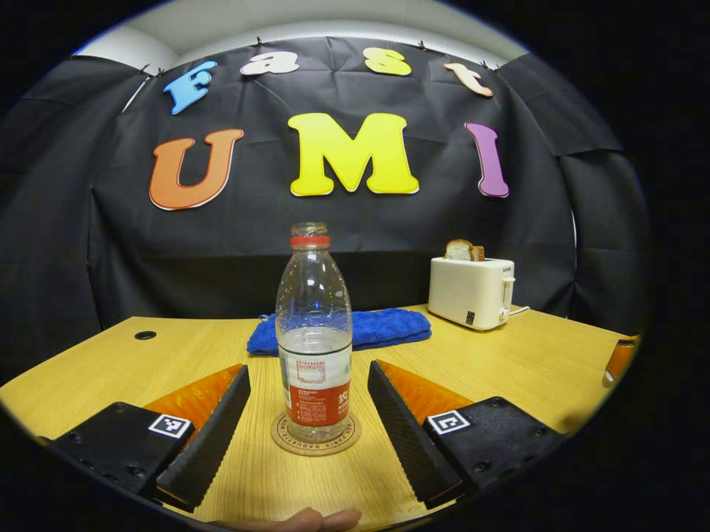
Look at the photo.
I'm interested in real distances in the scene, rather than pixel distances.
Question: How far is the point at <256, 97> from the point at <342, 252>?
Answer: About 63.0 cm apart.

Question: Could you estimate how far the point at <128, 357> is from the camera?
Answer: 22.2 cm, roughly.

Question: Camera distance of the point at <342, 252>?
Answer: I'd say 57.1 cm.

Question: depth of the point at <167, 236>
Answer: It's roughly 47.2 cm from the lens.

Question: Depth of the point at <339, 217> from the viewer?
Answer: It's roughly 57.0 cm from the lens.

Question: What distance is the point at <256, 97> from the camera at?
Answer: 52.0 cm, roughly.

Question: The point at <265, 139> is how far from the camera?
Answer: Maybe 53.2 cm.

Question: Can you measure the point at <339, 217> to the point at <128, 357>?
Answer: Around 56.9 cm.

